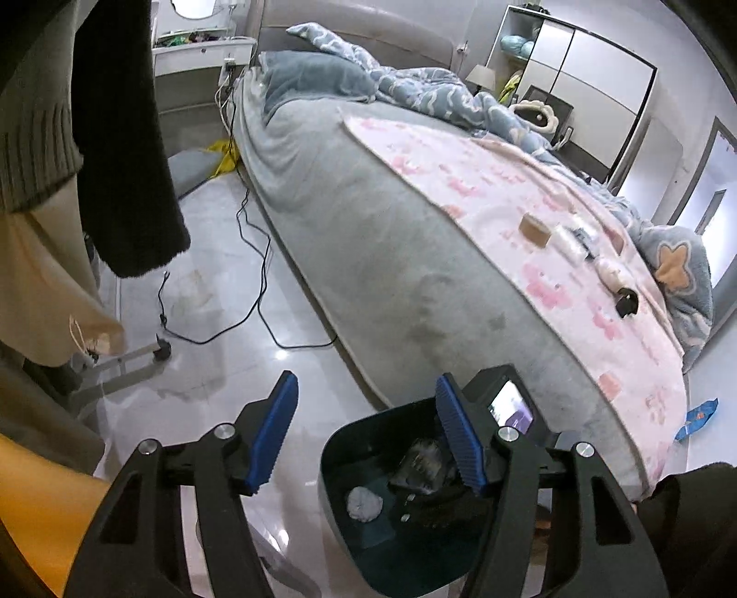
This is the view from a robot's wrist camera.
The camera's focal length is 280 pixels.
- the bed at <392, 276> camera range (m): 0.396
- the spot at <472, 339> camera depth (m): 0.307
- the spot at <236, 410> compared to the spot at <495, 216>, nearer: spot at <495, 216>
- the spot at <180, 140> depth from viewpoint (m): 1.157
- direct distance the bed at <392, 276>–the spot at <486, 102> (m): 0.850
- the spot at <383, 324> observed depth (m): 0.432
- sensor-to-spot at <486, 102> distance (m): 0.741
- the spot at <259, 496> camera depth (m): 0.418
